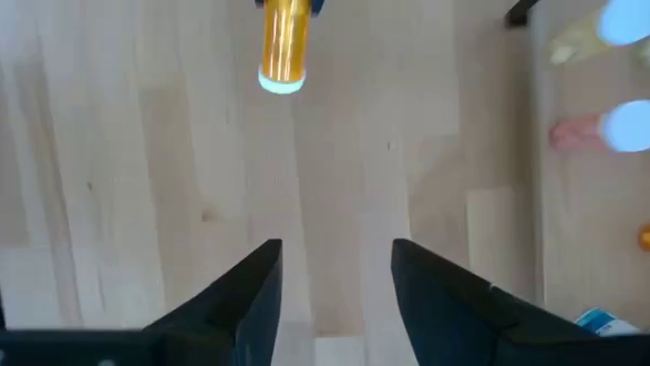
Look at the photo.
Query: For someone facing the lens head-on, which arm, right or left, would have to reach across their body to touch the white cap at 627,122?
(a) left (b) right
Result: b
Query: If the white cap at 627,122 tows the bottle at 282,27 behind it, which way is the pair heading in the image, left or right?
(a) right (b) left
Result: a
